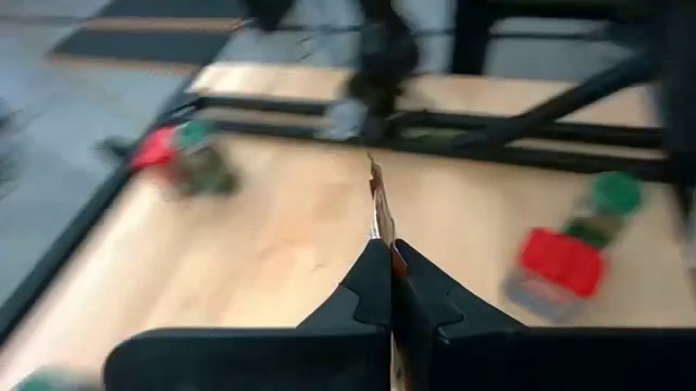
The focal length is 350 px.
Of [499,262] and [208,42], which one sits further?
[208,42]

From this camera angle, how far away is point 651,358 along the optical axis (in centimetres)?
3.4

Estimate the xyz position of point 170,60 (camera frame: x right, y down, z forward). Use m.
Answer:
(-1.214, -0.933, 2.347)

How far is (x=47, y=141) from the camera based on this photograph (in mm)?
2012

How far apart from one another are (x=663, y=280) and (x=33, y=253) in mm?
2111

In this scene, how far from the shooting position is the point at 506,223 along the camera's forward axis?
1.373ft

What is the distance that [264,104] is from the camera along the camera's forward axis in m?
0.593

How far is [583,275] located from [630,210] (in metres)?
0.069

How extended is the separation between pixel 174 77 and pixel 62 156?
0.778 meters

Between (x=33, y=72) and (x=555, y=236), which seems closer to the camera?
(x=555, y=236)

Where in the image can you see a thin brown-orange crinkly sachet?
(380, 206)

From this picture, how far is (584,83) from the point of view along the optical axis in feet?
1.196

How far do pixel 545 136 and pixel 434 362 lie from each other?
19.60 inches

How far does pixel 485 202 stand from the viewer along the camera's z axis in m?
0.440

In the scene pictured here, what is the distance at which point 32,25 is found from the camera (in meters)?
2.961

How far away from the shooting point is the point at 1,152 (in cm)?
201.2

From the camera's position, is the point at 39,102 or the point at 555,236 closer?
the point at 555,236

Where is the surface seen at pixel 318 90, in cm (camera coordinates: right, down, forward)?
(-5.7, -18.8, 61.2)
